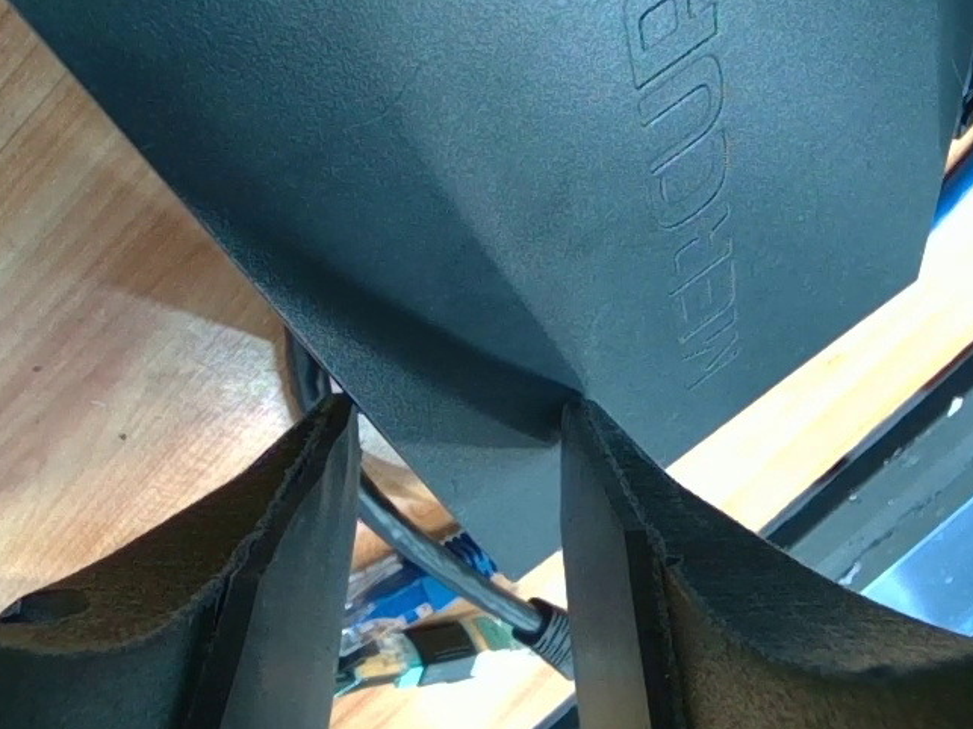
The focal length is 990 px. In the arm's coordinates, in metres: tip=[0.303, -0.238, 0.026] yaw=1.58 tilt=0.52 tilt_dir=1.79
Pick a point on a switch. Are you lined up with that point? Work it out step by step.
Switch: pixel (478, 85)
Going straight down, the gripper lands at: (455, 423)
Offset right in the picture ≈ -0.005 m (measured parallel to the ground, though from here the point appears right of the landing spot)
Offset up in the picture ≈ 0.068 m
Picture right, in the arm's axes = (cos(yaw), sin(yaw)) = (cos(1.58), sin(1.58)) = (-0.009, 1.000)
Picture up, in the arm's axes = (-sin(yaw), cos(yaw)) = (-1.000, -0.009)
Move = offset right · picture right + offset up · picture up = -0.005 · (-0.009, 1.000) + 0.068 · (-1.000, -0.009) = (-0.068, -0.006) m
Target = tip + move = (0.303, -0.238) + (-0.068, -0.006) = (0.235, -0.244) m
Length of the move = √((-0.068)² + (-0.006)²) = 0.068 m
Lined up (within 0.02 m)? 0.068 ≥ 0.02, so no
